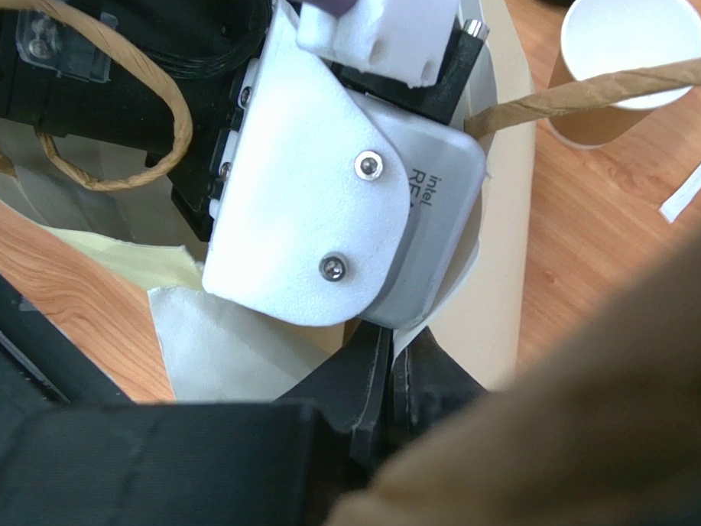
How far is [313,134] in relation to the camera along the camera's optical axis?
8.7 cm

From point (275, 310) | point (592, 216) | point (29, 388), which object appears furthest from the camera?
point (29, 388)

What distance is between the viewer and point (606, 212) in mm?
357

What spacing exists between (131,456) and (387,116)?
68 millimetres

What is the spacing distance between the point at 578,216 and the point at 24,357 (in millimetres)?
434

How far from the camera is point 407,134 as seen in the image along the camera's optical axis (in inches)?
3.39

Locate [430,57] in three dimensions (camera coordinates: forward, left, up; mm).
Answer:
(78, -13, 33)

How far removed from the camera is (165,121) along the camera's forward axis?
139 millimetres

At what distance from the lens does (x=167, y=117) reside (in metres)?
0.138

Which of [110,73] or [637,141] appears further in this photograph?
[637,141]

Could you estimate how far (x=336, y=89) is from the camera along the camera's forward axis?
0.084m

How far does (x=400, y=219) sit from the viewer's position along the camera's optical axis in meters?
0.088

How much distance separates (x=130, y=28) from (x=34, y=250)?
345 mm

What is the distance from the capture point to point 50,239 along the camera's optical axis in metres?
0.406

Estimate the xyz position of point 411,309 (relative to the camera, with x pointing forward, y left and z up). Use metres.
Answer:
(0.099, -0.013, -0.009)

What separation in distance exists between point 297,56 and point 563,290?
0.318 m

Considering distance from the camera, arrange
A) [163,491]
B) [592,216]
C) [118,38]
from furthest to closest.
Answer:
[592,216], [118,38], [163,491]

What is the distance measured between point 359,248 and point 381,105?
0.085 ft

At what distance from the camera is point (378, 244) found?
0.297ft

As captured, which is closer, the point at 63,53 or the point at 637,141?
the point at 63,53

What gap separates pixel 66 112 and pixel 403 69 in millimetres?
98

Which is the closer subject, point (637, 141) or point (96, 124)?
point (96, 124)

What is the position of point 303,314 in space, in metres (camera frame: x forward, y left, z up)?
(0.098, 0.009, -0.010)
